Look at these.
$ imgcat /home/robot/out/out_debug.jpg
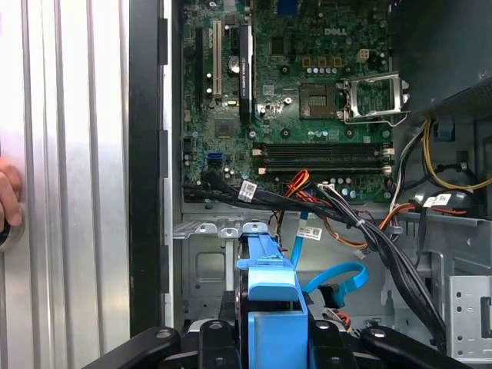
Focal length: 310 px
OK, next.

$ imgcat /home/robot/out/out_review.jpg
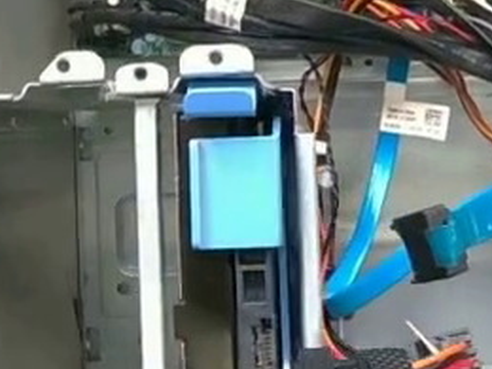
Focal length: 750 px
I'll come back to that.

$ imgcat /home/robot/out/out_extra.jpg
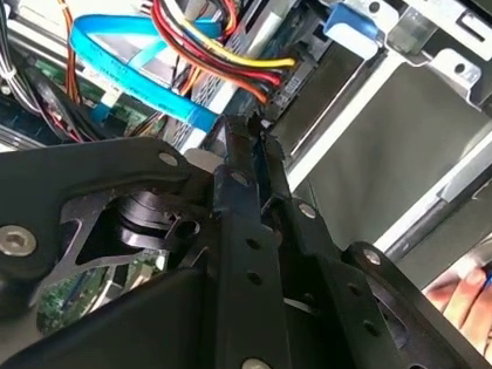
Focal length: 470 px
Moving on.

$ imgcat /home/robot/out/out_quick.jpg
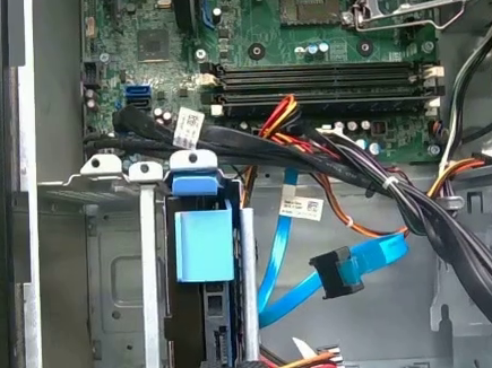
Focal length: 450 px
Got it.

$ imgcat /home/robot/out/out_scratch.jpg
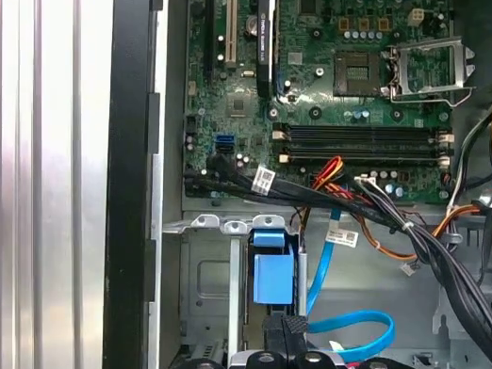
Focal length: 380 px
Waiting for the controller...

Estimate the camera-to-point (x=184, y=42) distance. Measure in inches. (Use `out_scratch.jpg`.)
13.6 inches
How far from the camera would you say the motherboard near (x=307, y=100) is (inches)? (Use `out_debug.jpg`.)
14.0 inches
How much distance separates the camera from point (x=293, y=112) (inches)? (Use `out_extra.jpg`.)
6.4 inches
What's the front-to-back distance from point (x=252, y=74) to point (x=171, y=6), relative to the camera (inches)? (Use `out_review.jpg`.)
3.2 inches
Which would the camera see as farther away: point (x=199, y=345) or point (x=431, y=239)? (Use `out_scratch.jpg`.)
point (x=199, y=345)
